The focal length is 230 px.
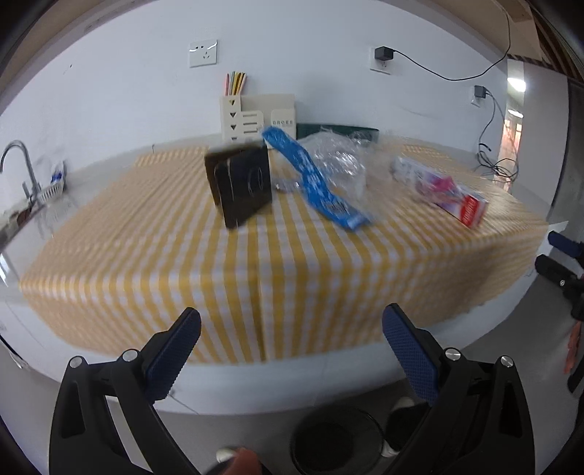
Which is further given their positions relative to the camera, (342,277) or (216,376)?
(216,376)

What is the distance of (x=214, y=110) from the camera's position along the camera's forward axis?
0.588 meters

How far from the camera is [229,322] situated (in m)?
0.221

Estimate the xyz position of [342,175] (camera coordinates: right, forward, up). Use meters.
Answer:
(0.067, 0.283, 0.088)

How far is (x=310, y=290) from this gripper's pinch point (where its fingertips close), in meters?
0.085

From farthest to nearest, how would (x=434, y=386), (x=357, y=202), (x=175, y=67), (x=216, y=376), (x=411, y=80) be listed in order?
1. (x=411, y=80)
2. (x=175, y=67)
3. (x=216, y=376)
4. (x=357, y=202)
5. (x=434, y=386)

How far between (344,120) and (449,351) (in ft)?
2.548

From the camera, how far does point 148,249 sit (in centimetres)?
21.8

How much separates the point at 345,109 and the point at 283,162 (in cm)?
38.0

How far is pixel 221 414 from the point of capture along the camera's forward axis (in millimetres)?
608

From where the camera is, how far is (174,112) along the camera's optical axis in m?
0.560

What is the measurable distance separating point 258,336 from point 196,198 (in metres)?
0.228

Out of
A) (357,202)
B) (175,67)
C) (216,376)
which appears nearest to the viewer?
(357,202)

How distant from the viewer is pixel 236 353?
0.877 ft

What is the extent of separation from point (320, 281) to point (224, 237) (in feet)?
0.368

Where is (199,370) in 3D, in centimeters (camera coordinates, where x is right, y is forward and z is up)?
(-17.2, 34.8, -23.9)

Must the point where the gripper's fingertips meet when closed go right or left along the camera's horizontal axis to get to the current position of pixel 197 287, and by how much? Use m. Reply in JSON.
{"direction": "left", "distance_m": 0.085}

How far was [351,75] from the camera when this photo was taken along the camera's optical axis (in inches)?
22.92

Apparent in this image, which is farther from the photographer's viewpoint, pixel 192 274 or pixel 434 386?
pixel 192 274

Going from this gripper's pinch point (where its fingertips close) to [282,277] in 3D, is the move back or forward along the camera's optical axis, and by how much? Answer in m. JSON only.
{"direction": "forward", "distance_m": 0.069}

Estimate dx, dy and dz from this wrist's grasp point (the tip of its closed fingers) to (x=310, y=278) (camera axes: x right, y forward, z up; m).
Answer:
(0.018, 0.076, 0.001)

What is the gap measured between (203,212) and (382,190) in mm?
291

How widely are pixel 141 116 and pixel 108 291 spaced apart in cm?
66.3

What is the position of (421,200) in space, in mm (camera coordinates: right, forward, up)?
(221, 335, 73)

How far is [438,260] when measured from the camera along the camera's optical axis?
0.232m

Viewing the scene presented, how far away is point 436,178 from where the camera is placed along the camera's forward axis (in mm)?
265

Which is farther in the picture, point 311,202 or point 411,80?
point 411,80
